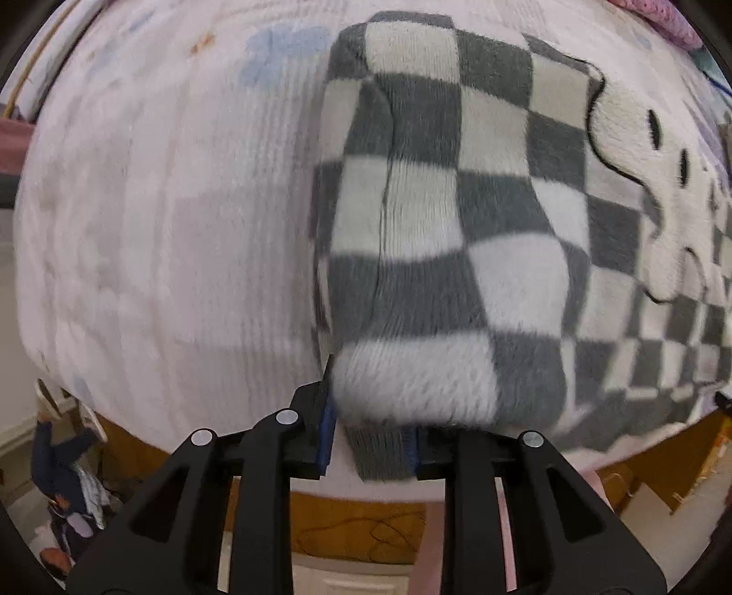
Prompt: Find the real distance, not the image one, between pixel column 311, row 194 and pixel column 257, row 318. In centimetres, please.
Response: 9 cm

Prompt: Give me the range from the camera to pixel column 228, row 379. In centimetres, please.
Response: 18 cm

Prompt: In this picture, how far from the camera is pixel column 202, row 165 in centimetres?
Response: 17 cm

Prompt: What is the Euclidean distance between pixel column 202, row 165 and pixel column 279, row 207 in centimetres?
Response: 8 cm

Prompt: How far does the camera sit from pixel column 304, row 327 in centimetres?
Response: 18 cm

